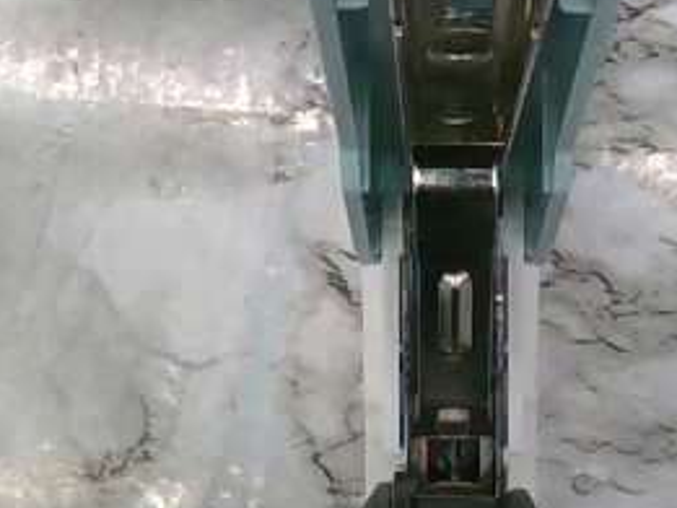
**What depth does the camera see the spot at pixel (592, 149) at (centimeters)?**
17.7 cm

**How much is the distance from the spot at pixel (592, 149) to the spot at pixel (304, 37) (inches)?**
2.1 in

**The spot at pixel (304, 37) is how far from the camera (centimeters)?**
18.0 cm

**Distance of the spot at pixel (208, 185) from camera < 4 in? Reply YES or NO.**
NO

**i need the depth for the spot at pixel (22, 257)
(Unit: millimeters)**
186 mm

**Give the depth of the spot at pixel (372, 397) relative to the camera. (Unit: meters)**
0.179 m

